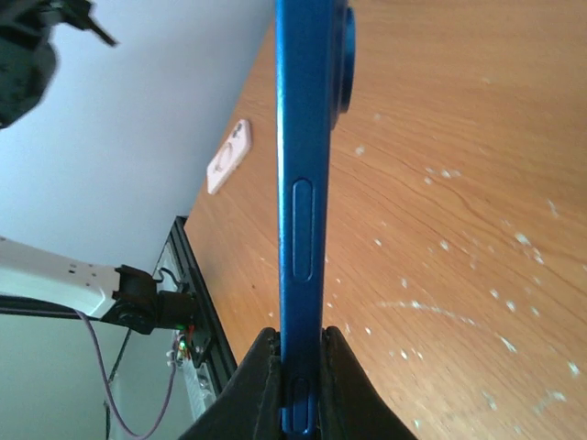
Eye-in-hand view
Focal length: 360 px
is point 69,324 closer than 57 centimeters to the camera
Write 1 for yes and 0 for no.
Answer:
0
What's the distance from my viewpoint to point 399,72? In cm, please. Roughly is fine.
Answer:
37 centimeters
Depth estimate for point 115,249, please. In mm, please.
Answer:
837 millimeters
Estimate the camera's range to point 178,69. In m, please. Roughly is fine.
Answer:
0.73 meters
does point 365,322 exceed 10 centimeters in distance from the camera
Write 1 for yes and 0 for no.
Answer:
1
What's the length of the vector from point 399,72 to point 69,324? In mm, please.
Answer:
1002 millimeters
